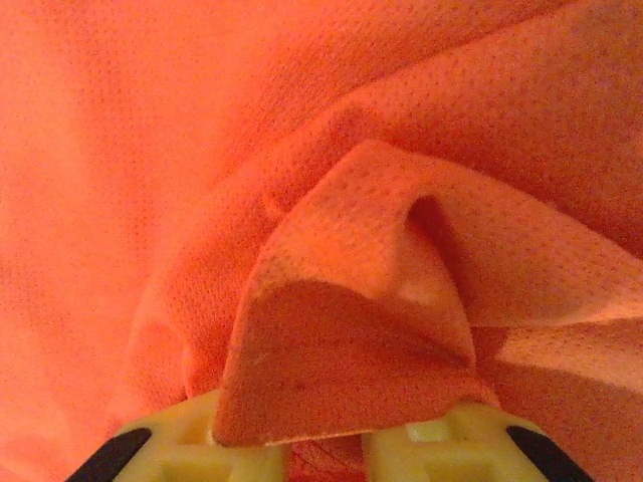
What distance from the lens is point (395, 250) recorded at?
0.072m

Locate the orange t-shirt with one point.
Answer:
(302, 201)

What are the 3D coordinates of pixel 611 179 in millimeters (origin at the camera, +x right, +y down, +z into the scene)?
(57, -12, 77)

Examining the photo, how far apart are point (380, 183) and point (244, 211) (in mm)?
31

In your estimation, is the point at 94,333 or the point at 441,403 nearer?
the point at 441,403

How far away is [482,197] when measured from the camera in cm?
7.2

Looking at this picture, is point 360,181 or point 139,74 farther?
point 139,74

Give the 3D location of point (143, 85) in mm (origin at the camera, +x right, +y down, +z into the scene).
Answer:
(-44, -37, 94)

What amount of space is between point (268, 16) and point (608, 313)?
0.089 meters

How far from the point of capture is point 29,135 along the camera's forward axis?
4.10 inches

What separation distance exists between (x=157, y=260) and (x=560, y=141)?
9.8 cm

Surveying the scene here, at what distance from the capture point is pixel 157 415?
0.224 ft

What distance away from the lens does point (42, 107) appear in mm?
100

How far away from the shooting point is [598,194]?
0.079 metres

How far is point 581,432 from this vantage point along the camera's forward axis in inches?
3.39

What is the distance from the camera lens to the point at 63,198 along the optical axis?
109mm

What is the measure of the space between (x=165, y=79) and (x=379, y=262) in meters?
0.067
